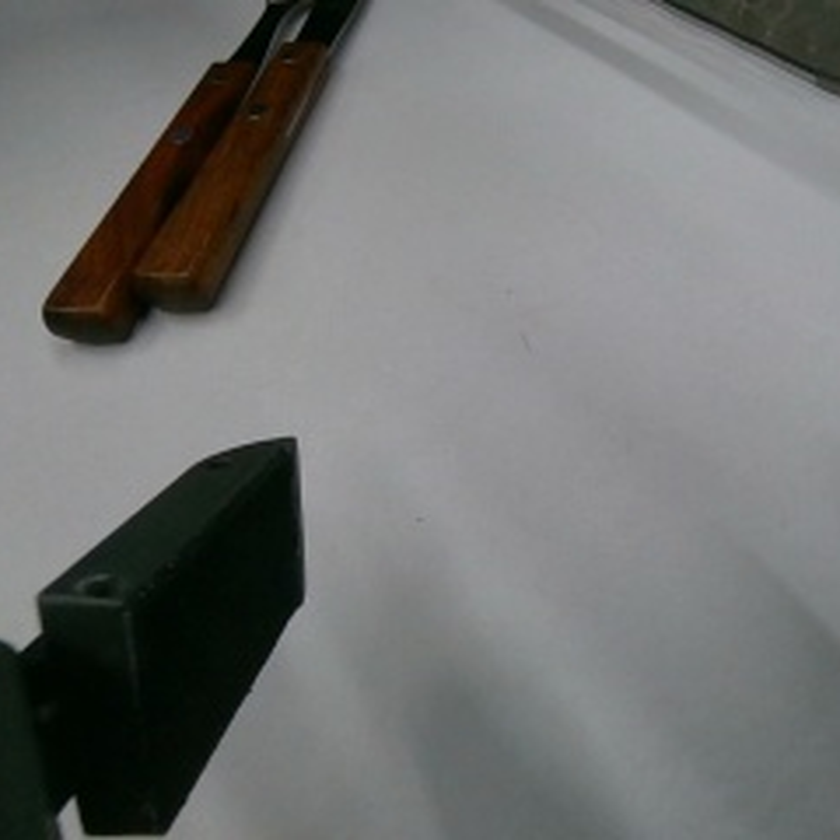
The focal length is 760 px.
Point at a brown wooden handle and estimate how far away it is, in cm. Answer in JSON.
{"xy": [190, 253], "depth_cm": 15.9}
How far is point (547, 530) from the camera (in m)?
0.125
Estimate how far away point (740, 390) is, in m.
0.139
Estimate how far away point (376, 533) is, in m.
0.128
